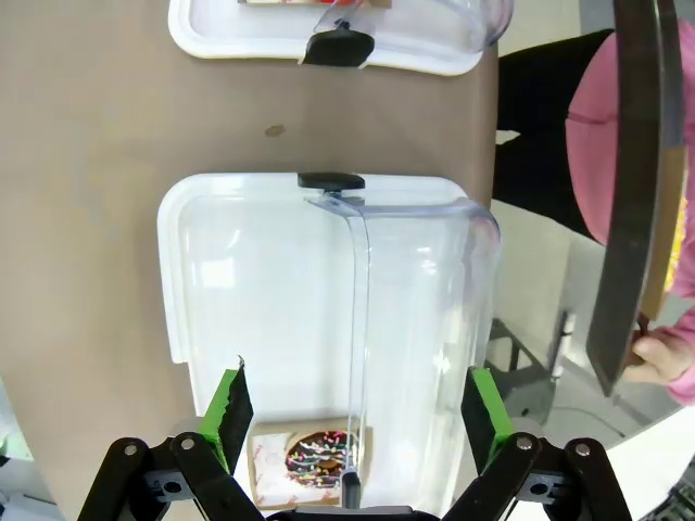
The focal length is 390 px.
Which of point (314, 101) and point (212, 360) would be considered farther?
point (212, 360)

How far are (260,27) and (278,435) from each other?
16.40 inches

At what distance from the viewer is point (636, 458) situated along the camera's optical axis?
764 mm

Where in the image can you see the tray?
[630,195]

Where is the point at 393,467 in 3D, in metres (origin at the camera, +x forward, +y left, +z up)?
(0.478, -0.062, -0.267)

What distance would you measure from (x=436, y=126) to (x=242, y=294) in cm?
26.0

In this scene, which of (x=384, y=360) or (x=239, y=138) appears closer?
(x=239, y=138)

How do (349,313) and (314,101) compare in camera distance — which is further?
(349,313)

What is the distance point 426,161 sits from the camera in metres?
0.389

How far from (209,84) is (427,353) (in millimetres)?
370

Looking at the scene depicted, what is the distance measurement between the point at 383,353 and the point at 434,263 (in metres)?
0.115

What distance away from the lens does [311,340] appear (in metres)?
0.404

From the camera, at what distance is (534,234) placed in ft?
4.977

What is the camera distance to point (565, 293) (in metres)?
1.679

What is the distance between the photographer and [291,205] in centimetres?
36.1

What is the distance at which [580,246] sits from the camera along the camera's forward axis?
1.643 m

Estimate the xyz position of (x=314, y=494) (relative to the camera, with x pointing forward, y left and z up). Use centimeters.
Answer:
(44.4, 4.3, -28.9)

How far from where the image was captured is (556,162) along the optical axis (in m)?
0.568
